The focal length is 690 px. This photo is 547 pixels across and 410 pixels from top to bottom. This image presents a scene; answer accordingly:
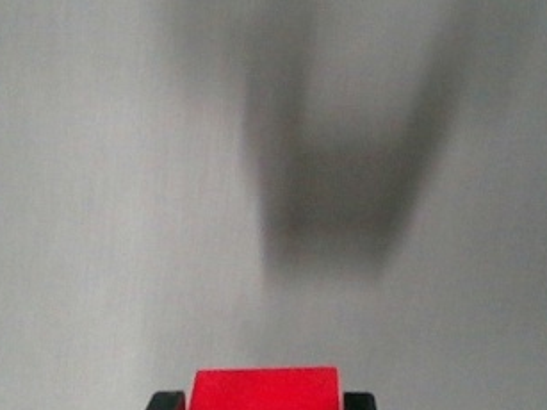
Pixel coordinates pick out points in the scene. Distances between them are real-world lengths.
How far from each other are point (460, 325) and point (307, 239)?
0.059m

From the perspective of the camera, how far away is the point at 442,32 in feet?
0.588

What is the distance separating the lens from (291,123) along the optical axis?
0.628 ft

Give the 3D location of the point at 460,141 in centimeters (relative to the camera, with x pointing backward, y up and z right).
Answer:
(-19.3, 1.8, 5.3)

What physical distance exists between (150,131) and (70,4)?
3.9 centimetres

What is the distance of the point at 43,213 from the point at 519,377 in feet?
0.534

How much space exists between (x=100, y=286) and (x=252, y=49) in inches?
3.48

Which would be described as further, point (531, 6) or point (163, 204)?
point (163, 204)

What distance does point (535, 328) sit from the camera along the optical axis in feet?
0.726

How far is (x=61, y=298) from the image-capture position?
0.715ft

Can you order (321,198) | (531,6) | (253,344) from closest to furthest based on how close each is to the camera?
1. (531,6)
2. (321,198)
3. (253,344)

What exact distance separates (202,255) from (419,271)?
0.067m

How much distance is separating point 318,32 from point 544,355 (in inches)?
5.18

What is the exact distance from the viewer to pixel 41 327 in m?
0.223

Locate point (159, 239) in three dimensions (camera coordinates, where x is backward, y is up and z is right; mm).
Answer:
(-208, -10, -34)

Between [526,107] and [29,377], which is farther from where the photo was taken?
[29,377]

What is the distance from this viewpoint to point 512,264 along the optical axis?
8.29 inches

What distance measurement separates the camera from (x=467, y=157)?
195 mm

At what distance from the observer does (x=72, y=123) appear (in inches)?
7.57

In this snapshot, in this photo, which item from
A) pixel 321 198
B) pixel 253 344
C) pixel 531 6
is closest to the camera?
pixel 531 6

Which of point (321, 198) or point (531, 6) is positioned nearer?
point (531, 6)

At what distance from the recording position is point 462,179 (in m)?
0.198

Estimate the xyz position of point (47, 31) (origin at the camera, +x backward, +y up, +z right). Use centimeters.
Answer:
(-18.2, 4.6, -5.9)
